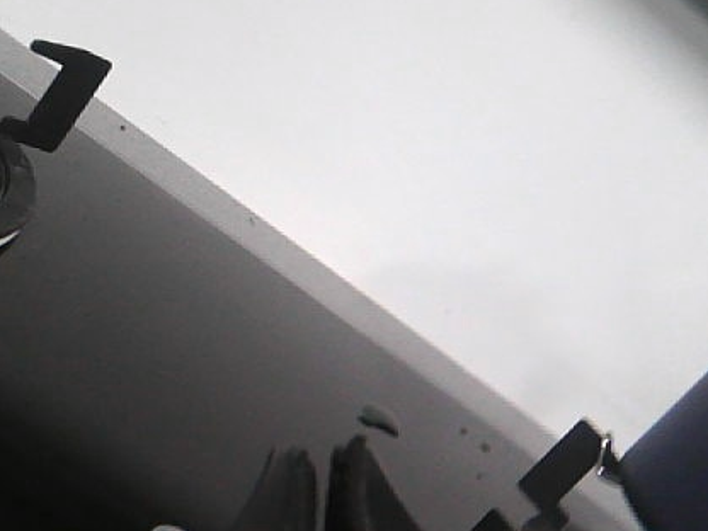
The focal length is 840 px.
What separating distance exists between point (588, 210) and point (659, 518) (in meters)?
0.278

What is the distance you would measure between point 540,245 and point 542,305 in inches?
1.78

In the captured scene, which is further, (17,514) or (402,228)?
(402,228)

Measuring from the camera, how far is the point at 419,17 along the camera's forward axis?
53.5 centimetres

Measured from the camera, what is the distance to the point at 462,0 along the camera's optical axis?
0.534m

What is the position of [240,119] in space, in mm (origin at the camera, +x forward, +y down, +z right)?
(546, -95, -74)

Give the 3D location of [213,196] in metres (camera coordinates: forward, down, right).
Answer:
(0.533, -0.044, -0.090)

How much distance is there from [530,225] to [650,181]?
8.6 cm

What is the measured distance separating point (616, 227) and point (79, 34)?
38.0 cm

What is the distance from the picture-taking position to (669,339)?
2.050ft

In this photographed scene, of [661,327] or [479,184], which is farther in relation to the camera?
[661,327]

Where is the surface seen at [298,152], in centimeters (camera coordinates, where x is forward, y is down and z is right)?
(55.7, -7.5, -3.7)

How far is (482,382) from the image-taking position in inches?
24.44

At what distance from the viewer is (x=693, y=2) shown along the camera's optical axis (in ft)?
1.787

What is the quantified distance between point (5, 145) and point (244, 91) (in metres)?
0.215

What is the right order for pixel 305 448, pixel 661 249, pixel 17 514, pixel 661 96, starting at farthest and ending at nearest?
pixel 661 249
pixel 661 96
pixel 305 448
pixel 17 514

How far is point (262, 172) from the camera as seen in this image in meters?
0.560

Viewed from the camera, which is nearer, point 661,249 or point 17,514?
point 17,514

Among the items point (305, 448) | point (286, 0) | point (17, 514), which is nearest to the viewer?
point (17, 514)

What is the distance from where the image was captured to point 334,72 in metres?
0.541

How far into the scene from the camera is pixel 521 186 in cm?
57.8

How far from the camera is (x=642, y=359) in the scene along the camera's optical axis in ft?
2.063
